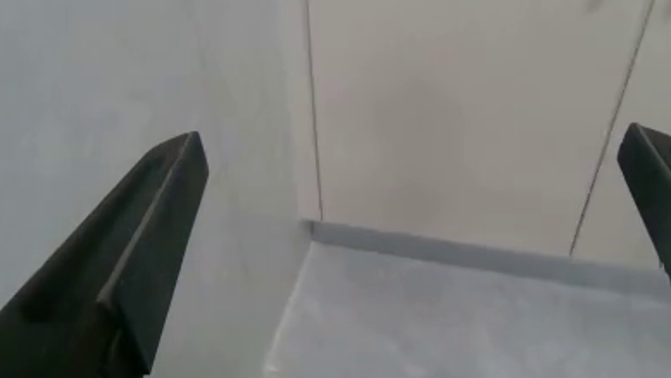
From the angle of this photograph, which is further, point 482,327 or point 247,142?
point 482,327

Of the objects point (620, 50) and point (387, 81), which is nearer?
point (620, 50)

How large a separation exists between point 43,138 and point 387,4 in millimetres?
416

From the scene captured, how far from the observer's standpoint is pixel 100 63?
0.434m

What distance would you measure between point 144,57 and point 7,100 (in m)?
0.137

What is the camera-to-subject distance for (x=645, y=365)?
32.62 inches

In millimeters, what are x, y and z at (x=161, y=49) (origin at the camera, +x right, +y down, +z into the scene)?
(-152, -122, 499)

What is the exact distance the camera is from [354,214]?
89.5 cm

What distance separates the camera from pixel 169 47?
20.03 inches

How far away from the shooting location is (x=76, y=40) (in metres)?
0.411

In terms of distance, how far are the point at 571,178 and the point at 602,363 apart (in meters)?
0.300

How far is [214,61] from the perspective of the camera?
0.583 metres

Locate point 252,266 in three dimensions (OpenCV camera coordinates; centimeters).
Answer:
(-10.9, 10.2, 75.8)

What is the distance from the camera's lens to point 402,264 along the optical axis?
0.977m

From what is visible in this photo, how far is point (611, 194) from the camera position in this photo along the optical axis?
0.756 m

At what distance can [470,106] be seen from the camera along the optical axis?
2.372 feet

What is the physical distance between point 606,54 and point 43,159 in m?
0.581

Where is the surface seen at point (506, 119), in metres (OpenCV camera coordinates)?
(0.222, -0.090, 0.723)

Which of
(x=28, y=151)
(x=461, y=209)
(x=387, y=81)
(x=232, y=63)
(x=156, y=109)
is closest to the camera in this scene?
(x=28, y=151)

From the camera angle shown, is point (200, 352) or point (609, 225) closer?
point (200, 352)

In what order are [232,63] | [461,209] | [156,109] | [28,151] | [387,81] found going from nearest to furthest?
[28,151], [156,109], [232,63], [387,81], [461,209]

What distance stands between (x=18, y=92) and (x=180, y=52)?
0.177 metres

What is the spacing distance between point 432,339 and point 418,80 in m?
0.410
